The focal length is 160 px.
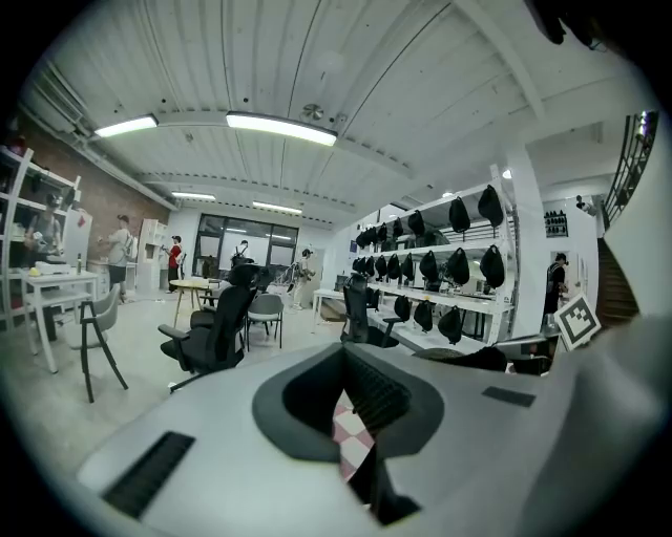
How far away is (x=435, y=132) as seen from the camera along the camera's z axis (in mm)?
1374

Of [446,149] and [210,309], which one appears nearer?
[210,309]

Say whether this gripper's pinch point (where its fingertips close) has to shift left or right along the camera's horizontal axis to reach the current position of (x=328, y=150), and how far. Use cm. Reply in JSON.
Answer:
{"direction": "left", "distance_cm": 16.3}

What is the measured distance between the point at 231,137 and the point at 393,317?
326.9 cm

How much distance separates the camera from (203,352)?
0.808 m

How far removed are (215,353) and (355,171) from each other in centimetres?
298.7

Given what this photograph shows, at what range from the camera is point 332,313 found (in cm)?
379.5

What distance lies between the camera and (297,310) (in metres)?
3.929

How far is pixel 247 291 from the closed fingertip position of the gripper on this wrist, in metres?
1.080

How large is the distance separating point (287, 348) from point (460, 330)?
2028mm

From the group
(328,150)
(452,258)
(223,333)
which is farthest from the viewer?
(328,150)

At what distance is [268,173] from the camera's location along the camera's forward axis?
2708 millimetres

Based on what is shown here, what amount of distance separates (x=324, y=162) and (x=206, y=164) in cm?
234.4

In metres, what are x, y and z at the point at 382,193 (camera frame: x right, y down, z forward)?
(0.908, -1.501, 3.029)

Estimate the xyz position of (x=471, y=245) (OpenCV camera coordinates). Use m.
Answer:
(0.938, -0.142, 0.916)

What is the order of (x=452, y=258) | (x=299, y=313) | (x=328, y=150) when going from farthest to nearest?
1. (x=299, y=313)
2. (x=328, y=150)
3. (x=452, y=258)

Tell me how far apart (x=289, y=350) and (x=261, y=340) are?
0.484 meters

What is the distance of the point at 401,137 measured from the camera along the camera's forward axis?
62.88 inches

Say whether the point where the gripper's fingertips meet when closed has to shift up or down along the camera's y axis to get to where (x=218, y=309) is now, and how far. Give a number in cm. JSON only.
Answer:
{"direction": "down", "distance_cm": 20.0}

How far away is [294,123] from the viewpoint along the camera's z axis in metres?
1.218

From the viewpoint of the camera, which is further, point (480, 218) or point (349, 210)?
point (349, 210)

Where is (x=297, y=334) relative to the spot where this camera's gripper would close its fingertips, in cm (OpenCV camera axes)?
(-70.8, 111.2, 242.5)

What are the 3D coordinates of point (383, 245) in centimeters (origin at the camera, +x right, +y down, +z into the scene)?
(64.5, -29.0, 220.1)

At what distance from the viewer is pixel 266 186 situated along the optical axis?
125.07 inches

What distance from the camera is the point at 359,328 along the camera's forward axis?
5.029ft

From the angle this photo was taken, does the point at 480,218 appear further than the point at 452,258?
Yes

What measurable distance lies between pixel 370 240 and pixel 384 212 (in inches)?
211.97
